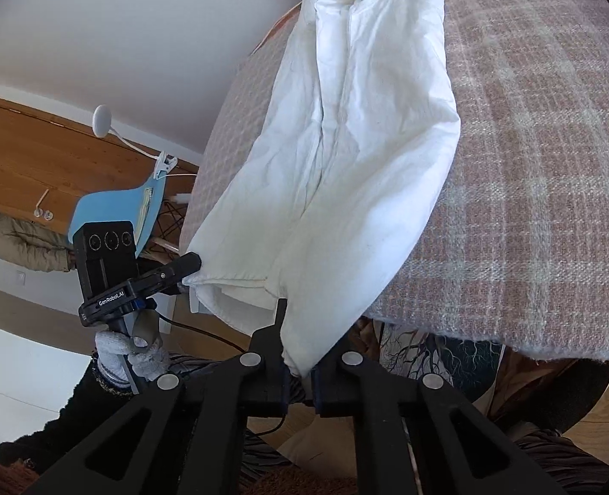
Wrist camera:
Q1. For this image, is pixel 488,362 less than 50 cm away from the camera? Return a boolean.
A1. True

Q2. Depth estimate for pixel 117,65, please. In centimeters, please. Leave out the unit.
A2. 78.4

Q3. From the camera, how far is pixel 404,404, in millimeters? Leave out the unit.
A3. 67

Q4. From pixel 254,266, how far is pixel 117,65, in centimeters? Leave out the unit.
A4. 134.3

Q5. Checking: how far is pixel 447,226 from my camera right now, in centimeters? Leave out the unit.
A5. 12.8

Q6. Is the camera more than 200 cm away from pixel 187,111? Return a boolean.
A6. False

